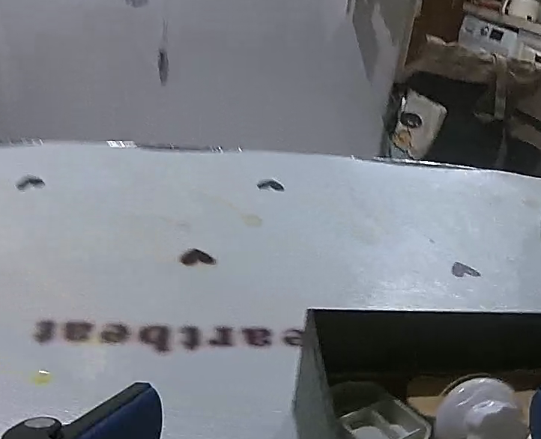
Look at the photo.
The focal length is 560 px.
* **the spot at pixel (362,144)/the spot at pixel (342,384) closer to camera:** The spot at pixel (342,384).
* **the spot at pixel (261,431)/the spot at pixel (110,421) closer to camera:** The spot at pixel (110,421).
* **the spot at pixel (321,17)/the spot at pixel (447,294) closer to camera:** The spot at pixel (447,294).
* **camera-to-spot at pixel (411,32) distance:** 133.1 cm.
